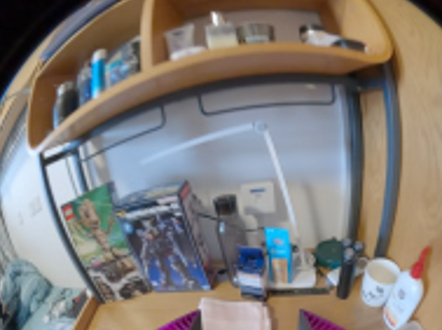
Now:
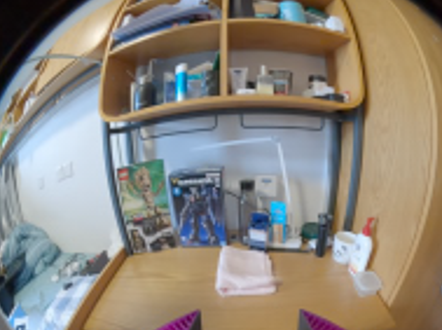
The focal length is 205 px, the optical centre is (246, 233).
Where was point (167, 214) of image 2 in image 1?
[127, 255]
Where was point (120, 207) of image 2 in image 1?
[74, 251]
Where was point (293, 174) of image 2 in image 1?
[297, 174]
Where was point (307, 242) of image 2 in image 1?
[325, 274]
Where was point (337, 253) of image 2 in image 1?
[369, 296]
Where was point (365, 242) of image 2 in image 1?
[414, 286]
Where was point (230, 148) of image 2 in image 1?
[199, 149]
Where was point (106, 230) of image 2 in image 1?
hidden
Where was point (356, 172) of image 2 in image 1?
[395, 167]
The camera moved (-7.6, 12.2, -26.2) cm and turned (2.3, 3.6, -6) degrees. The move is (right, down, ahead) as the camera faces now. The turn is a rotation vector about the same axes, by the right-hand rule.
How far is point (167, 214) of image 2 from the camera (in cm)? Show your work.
Same point in image 1: (127, 255)
Lens distortion: too large to triangulate
Estimated depth ≈ 76.4 cm
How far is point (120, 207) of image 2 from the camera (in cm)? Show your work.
Same point in image 1: (74, 251)
Lens distortion: too large to triangulate
Estimated depth ≈ 69.3 cm
